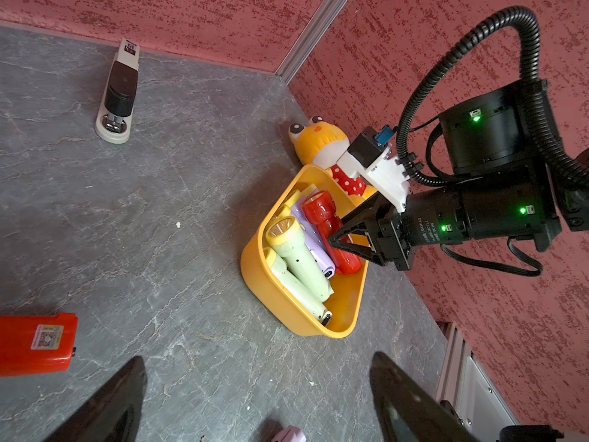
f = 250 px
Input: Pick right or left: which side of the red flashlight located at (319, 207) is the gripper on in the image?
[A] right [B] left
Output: [B]
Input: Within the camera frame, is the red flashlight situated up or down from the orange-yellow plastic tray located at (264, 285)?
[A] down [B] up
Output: [B]
